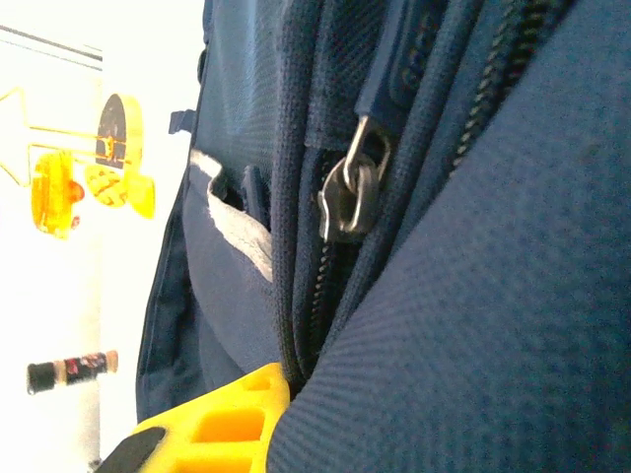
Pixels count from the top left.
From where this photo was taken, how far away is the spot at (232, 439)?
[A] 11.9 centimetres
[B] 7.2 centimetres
B
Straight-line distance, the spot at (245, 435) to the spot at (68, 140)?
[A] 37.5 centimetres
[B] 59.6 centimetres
B
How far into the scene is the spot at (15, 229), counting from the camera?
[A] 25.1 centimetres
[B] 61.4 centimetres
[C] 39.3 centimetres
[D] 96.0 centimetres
B
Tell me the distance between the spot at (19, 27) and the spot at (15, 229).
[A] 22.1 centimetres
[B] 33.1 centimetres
B
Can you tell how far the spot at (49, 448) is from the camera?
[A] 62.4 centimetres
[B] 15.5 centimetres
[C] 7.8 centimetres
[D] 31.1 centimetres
A
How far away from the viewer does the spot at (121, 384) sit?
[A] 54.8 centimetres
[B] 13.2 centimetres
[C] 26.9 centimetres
A
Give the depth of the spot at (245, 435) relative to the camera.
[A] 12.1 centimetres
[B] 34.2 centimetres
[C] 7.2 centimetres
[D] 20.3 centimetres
C
